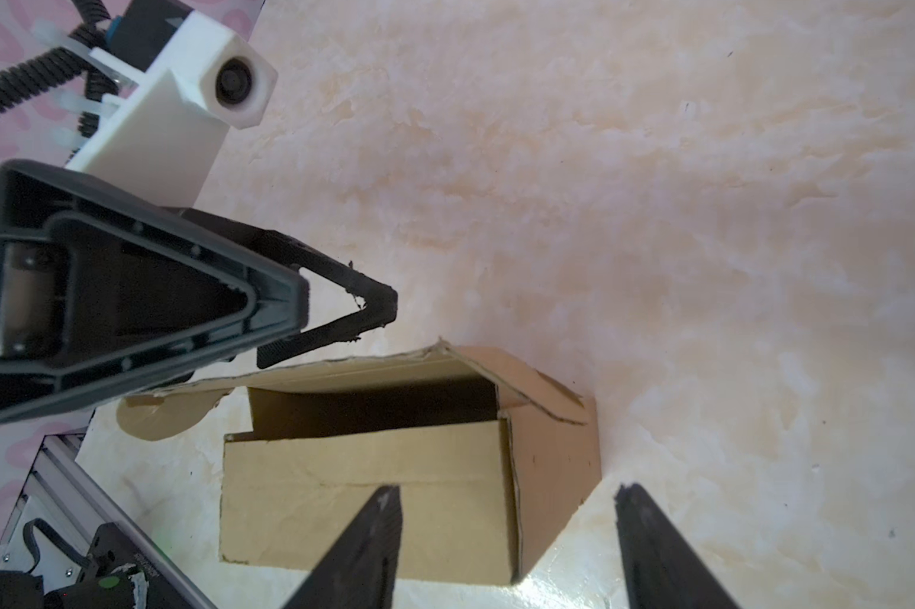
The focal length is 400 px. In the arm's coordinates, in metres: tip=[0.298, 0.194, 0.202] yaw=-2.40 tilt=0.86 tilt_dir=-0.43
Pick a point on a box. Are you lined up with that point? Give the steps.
Box: pixel (486, 514)
Where the gripper would land if lowered vertically: (623, 448)
Offset right in the picture ≈ -0.025 m
Offset up in the picture ≈ -0.011 m
Picture right, in the arm's axes = (cos(yaw), sin(yaw)) = (cos(-2.40), sin(-2.40)) = (-0.737, -0.675)
Picture up, in the arm's axes = (-sin(yaw), cos(yaw)) = (0.675, -0.737)
Move = offset right * picture right + offset up * picture up = -0.025 * (-0.737, -0.675) + (-0.011) * (0.675, -0.737) = (0.011, 0.025) m
New position = tip + move = (0.298, 0.194) + (0.011, 0.025) = (0.309, 0.219) m
Length of the move = sqrt(0.011^2 + 0.025^2) = 0.027 m
Lined up (within 0.02 m)? 0.027 >= 0.02, so no
